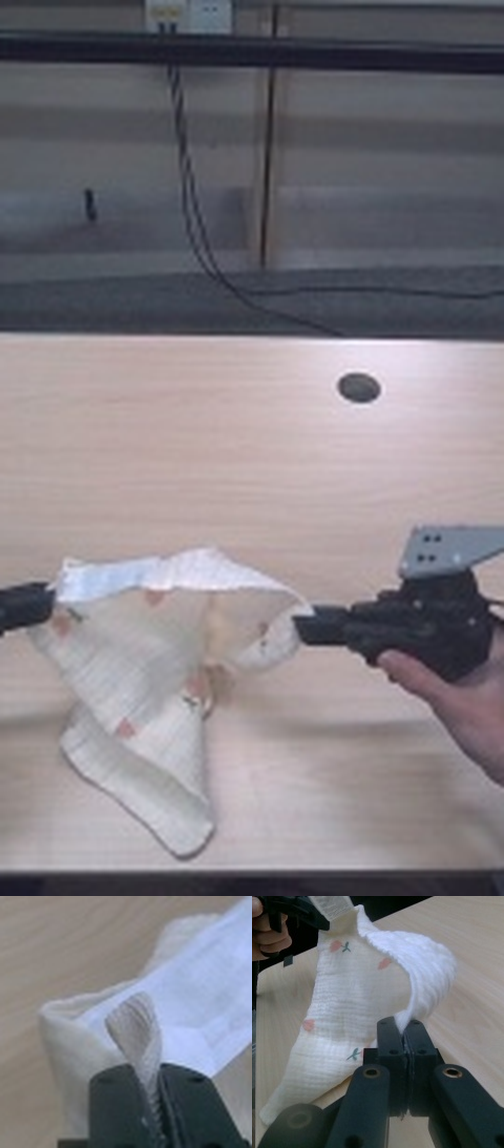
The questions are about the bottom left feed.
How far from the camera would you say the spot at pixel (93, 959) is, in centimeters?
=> 41.3 centimeters
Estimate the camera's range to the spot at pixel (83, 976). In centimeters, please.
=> 38.9 centimeters
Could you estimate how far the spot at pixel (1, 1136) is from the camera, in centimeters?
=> 25.2 centimeters
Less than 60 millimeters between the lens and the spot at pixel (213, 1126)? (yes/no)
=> No
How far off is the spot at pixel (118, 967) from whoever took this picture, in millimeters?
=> 413 millimeters
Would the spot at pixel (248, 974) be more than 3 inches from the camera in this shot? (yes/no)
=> Yes
